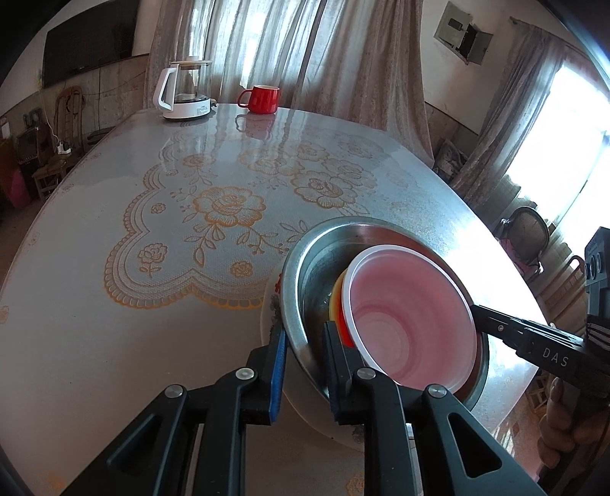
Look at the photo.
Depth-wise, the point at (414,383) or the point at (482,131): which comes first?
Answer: The point at (414,383)
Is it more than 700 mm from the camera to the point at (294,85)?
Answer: Yes
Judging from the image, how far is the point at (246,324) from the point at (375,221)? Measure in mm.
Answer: 141 mm
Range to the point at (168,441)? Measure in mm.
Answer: 44 mm
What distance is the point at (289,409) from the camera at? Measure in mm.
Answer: 149 mm
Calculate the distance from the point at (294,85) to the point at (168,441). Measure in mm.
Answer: 1971 mm
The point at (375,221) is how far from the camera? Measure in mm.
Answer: 195 mm
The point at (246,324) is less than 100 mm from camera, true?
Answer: No
